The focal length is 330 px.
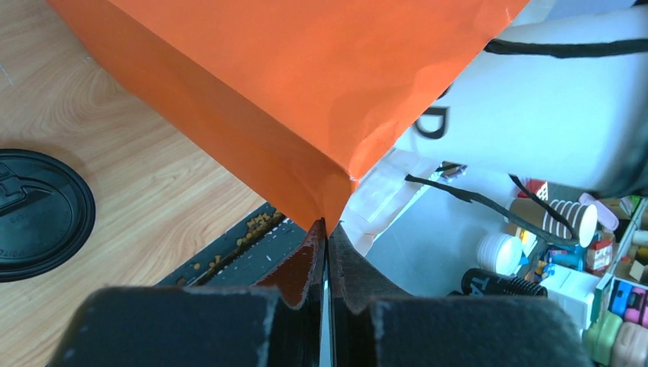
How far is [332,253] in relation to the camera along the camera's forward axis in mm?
103

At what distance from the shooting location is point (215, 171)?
0.344 m

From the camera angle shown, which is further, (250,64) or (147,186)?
(147,186)

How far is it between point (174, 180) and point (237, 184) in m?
0.065

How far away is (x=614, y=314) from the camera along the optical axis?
10.441 feet

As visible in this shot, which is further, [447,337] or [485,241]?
[485,241]

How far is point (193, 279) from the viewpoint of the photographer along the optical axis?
0.366 meters

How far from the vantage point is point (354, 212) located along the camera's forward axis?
465mm

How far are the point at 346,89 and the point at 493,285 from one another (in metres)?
0.670

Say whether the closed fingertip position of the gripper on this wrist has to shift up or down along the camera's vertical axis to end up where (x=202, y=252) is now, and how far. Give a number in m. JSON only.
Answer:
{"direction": "down", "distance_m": 0.055}

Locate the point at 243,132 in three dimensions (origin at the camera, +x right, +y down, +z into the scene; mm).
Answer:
(-33, -20, 124)

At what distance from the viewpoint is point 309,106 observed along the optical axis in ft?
0.312

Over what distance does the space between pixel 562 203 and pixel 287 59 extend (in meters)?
0.793

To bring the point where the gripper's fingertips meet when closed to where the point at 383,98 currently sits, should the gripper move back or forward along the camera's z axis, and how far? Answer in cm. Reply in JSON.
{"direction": "back", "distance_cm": 5.4}

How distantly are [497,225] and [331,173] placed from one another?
0.786 meters

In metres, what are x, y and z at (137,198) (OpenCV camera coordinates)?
(-0.178, 0.011, 0.303)

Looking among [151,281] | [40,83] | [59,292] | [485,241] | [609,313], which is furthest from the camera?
[609,313]

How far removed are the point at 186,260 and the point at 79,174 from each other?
129 mm

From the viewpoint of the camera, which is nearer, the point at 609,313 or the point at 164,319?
the point at 164,319

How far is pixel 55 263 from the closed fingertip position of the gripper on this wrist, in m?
0.232

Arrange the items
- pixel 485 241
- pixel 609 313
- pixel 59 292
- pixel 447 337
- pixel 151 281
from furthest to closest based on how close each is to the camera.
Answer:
pixel 609 313, pixel 485 241, pixel 151 281, pixel 59 292, pixel 447 337

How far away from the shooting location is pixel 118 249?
0.301 metres

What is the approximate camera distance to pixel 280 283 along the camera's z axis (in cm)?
7.9

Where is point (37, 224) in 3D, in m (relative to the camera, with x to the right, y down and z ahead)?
(-0.219, 0.028, 0.245)

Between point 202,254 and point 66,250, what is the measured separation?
13.2 centimetres

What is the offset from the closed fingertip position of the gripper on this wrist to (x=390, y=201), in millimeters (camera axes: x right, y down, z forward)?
(88, 3, 325)

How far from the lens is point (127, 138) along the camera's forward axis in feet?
0.951
